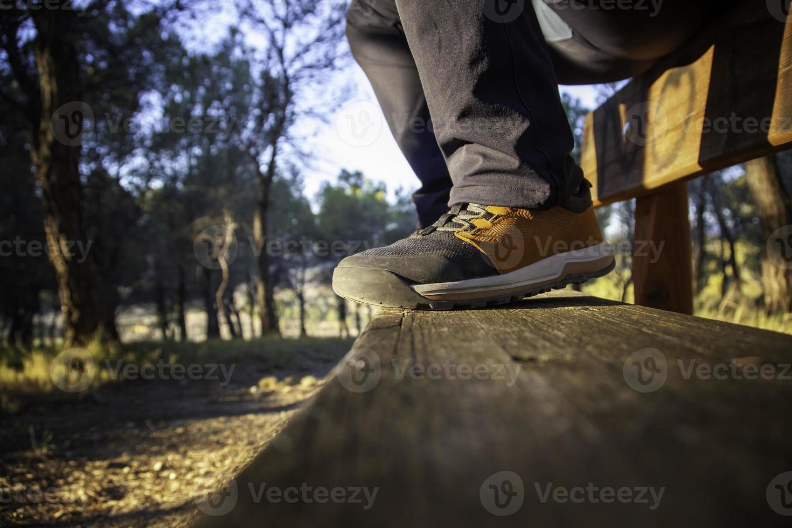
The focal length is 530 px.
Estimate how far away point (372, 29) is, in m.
0.72
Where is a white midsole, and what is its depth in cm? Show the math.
Position in the image: (521, 274)
Edge pixels: (421, 294), (611, 251)
Span in the image = √((611 - 421)² + (294 - 251)²) = 195 px
Physical span ≈ 20.5 cm
Distance = focal length · physical span / span in the image = 530 · 20.5 / 195 = 55.7 cm
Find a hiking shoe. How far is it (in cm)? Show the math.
Position in the image: (478, 258)
Edge pixels: (333, 282), (608, 244)
Span in the image = √((608 - 333)² + (282 - 244)²) = 278 px
Physical span ≈ 28.3 cm
Distance = focal length · physical span / span in the image = 530 · 28.3 / 278 = 54.0 cm
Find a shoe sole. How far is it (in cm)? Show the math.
Position in the image: (473, 287)
Edge pixels: (340, 294), (613, 266)
Span in the image = √((613 - 340)² + (294 - 266)²) = 274 px
Physical span ≈ 28.0 cm
Distance = focal length · physical span / span in the image = 530 · 28.0 / 274 = 54.2 cm
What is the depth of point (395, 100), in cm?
70.6
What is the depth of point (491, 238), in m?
0.53
